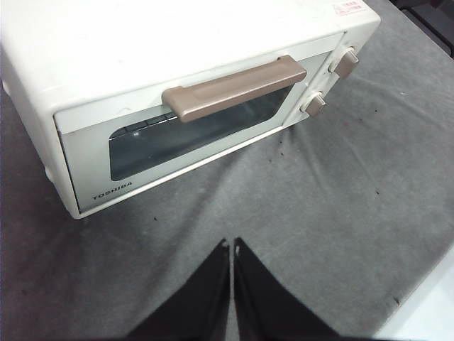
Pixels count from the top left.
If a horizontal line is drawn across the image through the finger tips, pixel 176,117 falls above it.
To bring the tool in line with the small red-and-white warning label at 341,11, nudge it right.
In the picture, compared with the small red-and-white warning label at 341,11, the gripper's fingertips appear lower.
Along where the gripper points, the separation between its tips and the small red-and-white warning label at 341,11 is 28.2 centimetres.
